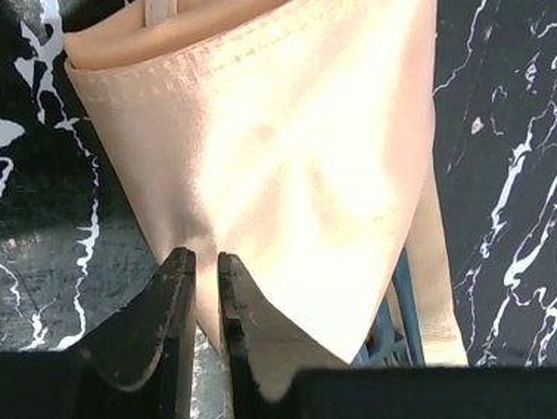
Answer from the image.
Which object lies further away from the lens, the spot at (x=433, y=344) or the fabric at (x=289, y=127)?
The spot at (x=433, y=344)
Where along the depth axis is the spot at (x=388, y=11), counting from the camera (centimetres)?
12.8 centimetres
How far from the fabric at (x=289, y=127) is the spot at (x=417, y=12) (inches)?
1.5 inches
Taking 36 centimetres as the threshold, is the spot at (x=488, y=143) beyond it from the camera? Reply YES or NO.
NO
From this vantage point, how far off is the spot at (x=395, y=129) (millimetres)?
156 millimetres
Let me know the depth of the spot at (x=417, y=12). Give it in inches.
5.3 inches
